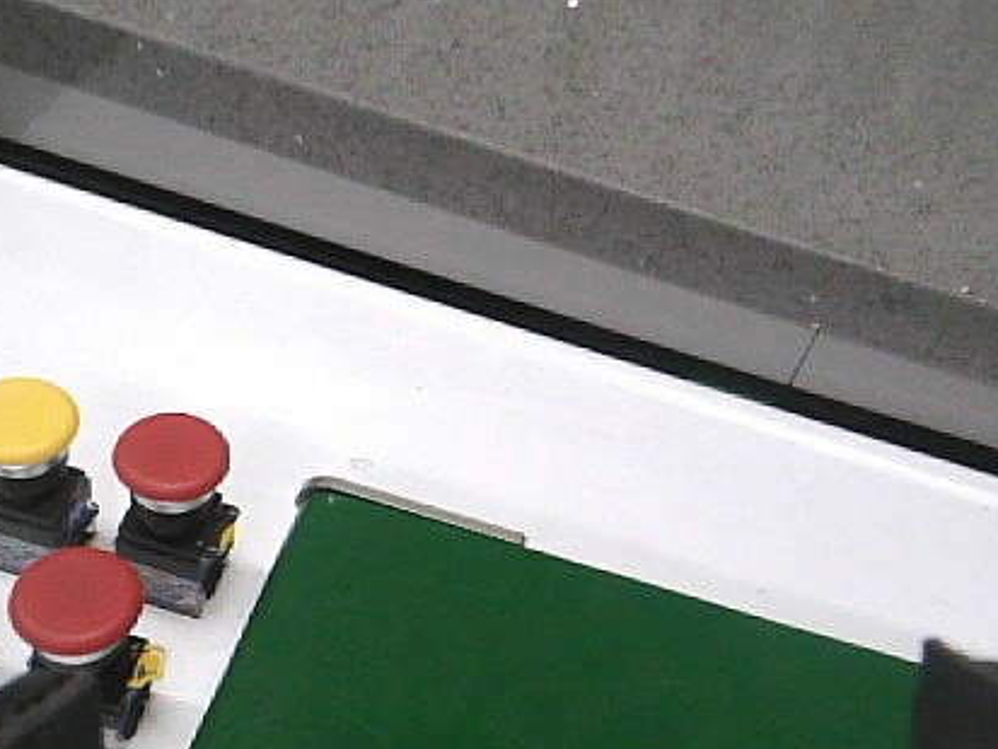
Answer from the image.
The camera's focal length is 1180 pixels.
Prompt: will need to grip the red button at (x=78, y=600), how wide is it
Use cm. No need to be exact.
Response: 4 centimetres

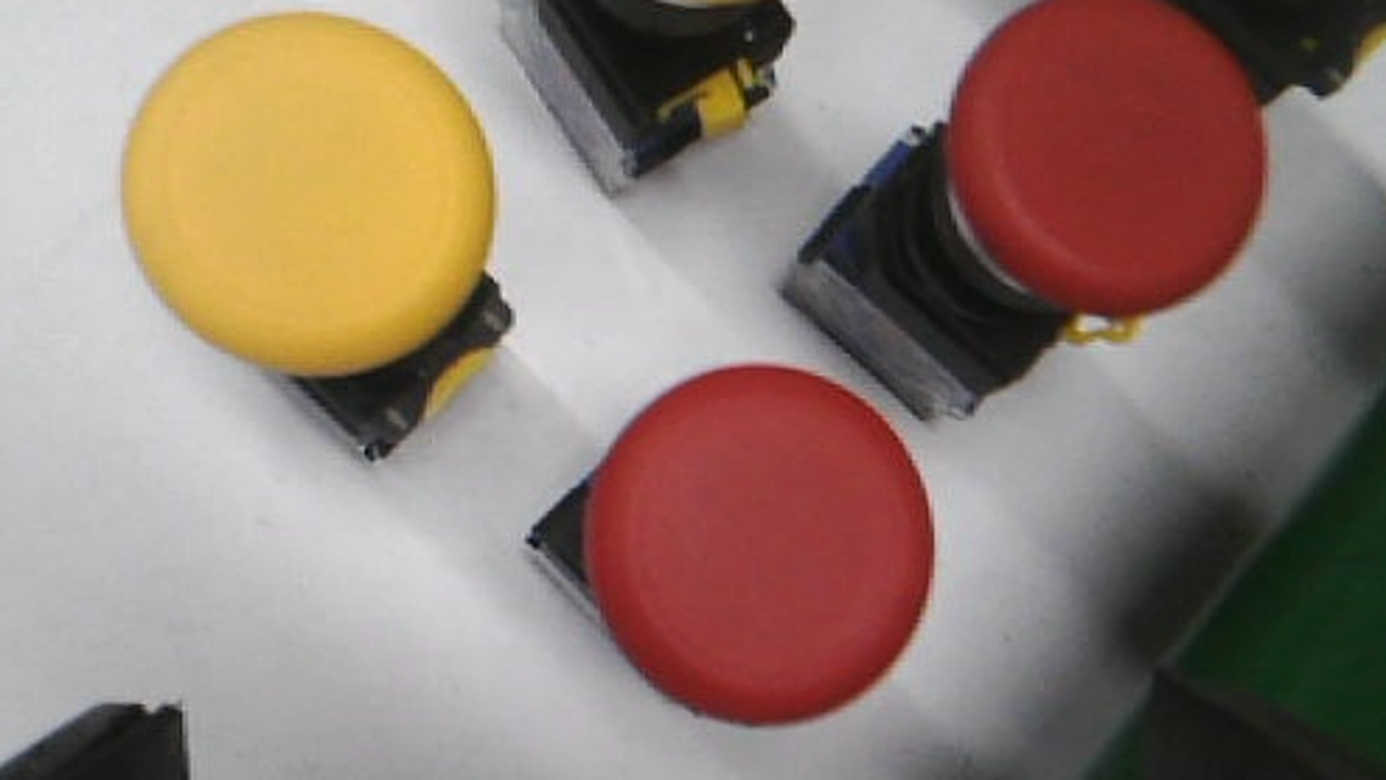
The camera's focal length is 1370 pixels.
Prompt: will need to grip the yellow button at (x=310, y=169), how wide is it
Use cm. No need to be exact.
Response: 4 centimetres

